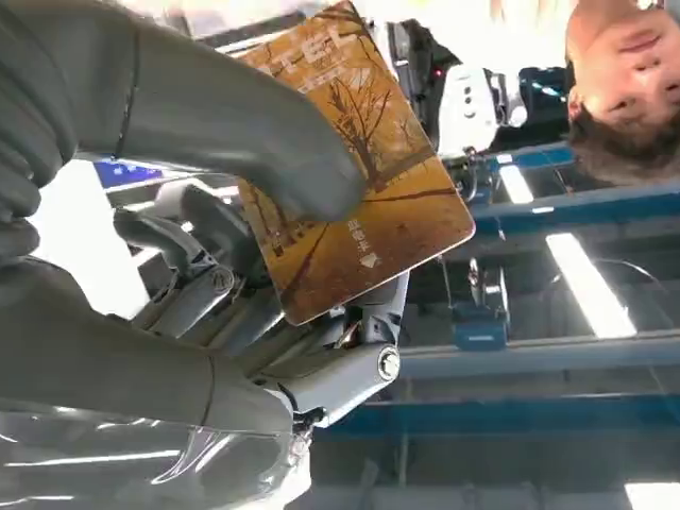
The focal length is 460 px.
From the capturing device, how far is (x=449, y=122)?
1908 millimetres

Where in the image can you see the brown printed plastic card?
(400, 221)

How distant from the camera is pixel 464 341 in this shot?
2.240 meters

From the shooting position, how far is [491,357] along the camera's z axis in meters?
2.219

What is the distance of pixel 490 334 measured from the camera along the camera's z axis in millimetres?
2168

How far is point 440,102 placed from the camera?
1.871 meters
